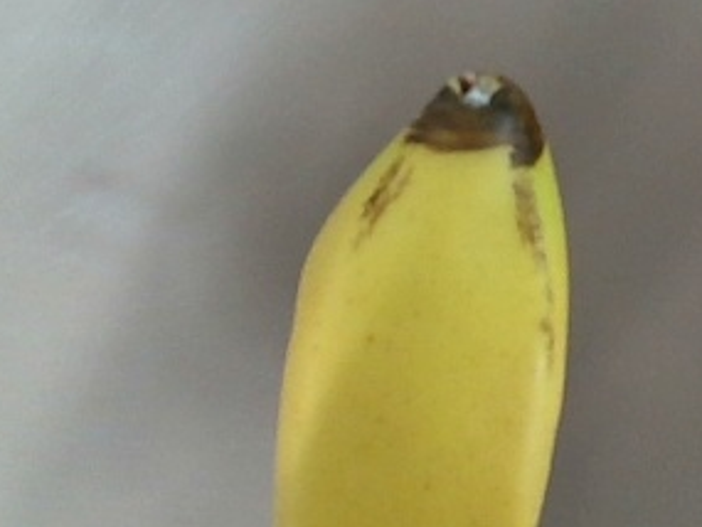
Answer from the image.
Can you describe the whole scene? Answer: A yellow banana rises from the bottom edge of the frame, with its dark brown tip pointing up. Brown streaks run down the peel from near the tip, and there are faint small specks lower down. The background is a plain, blurry grey with soft lighter and darker areas.
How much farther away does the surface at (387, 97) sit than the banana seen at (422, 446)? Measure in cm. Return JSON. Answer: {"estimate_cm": 10.8}
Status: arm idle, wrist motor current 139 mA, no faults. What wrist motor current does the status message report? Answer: The wrist motor current is 139 mA.
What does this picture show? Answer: It shows a close-up of the end of a yellow banana with a dark brown tip against a plain greyish background.
